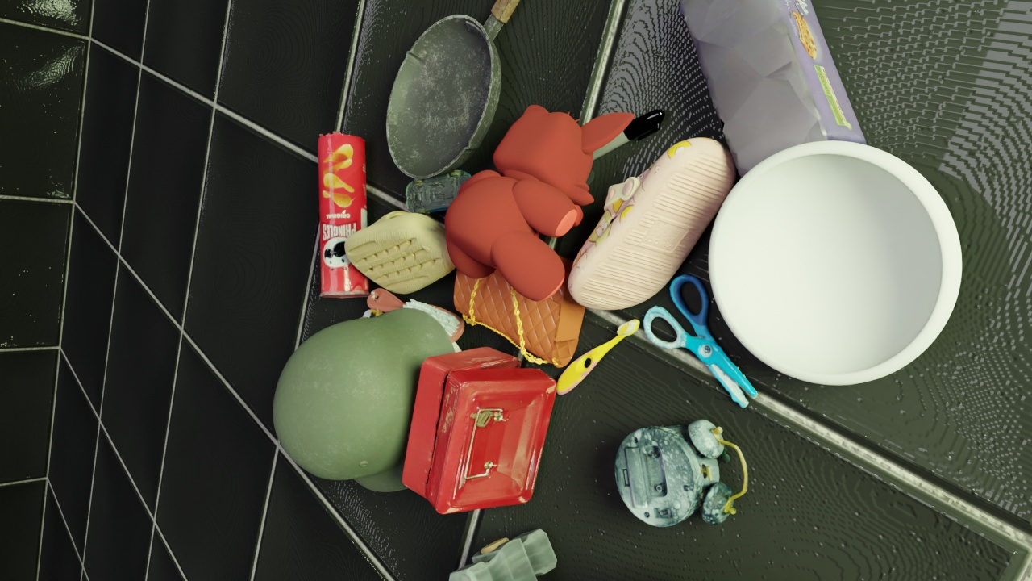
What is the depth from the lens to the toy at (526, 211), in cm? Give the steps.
Edge pixels: (611, 113), (532, 300)
Physical size across the line of sight ≈ 20.4 cm
Size in the image = sqrt((611 - 532)^2 + (300 - 113)^2) = 203 px
Focal length ≈ 740 px
Distance = focal length * physical size / size in the image = 740 * 20.4 / 203 = 74.4 cm
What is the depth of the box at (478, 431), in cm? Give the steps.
Edge pixels: (478, 347), (478, 509)
Physical size across the line of sight ≈ 18.0 cm
Size in the image = 509 - 347 = 162 px
Distance = focal length * physical size / size in the image = 740 * 18.0 / 162 = 82.2 cm
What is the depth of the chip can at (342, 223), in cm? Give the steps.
Edge pixels: (340, 132), (342, 297)
Physical size across the line of sight ≈ 23.9 cm
Size in the image = sqrt((342 - 340)^2 + (297 - 132)^2) = 165 px
Distance = focal length * physical size / size in the image = 740 * 23.9 / 165 = 107.2 cm
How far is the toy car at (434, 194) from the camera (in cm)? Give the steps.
Edge pixels: (405, 192), (471, 176)
Physical size across the line of sight ≈ 8.6 cm
Size in the image = sqrt((471 - 405)^2 + (192 - 176)^2) = 68 px
Distance = focal length * physical size / size in the image = 740 * 8.6 / 68 = 93.6 cm
